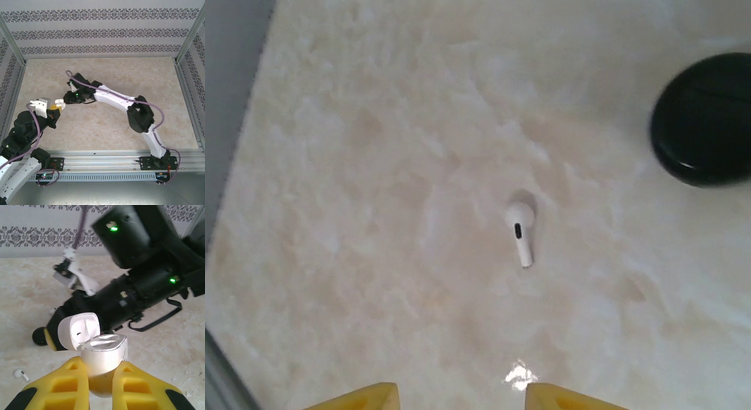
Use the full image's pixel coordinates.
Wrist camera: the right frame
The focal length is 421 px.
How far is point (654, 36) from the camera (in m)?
0.18
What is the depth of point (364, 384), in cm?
29.0
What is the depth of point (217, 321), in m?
0.42
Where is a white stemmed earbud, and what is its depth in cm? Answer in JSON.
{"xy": [520, 230], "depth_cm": 20.7}
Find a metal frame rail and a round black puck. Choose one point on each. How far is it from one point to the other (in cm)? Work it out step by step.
Metal frame rail: pixel (208, 371), depth: about 43.2 cm
Round black puck: pixel (725, 117), depth: about 15.1 cm
Offset across the image: about 39.9 cm
Depth offset = 43.2 - 15.1 = 28.1 cm
Straight-line distance = sqrt(offset across the image^2 + depth offset^2) = sqrt(39.9^2 + 28.1^2) = 48.8 cm
